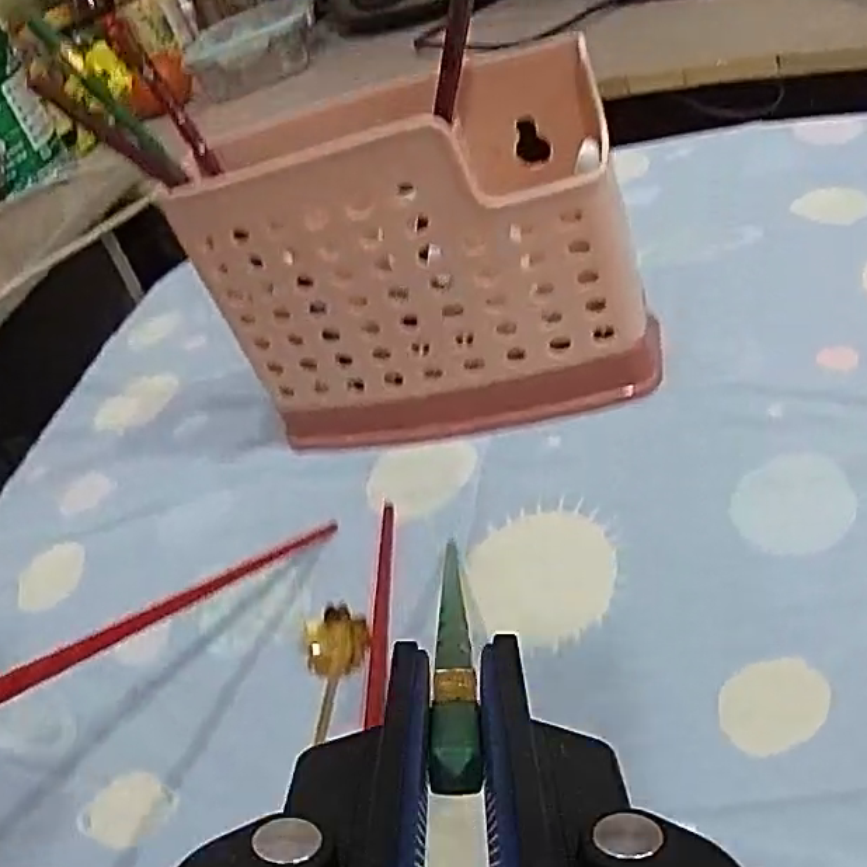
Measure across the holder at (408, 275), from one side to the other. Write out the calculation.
Actual size: about 15.9 cm
Edge pixels: (364, 91), (452, 434)
Size in the image = sqrt((452 - 364)^2 + (434 - 91)^2) = 354 px
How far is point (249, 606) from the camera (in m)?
0.35
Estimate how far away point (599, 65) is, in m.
0.63
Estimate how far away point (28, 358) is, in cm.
78.0
